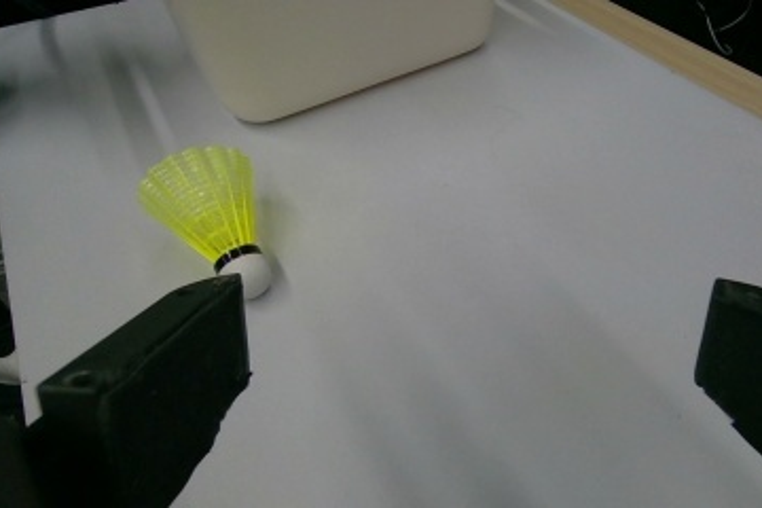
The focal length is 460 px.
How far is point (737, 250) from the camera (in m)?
0.27
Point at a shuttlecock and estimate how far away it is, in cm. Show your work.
Pixel: (195, 189)
Opposite edges: (193, 246), (253, 178)
Size in pixels = sqrt((253 - 193)**2 + (246 - 178)**2) = 91 px
Physical size ~ 5.2 cm
Depth = focal length * physical size / size in pixels = 460 * 5.2 / 91 = 26.3 cm
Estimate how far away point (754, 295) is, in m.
0.07
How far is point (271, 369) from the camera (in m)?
0.23
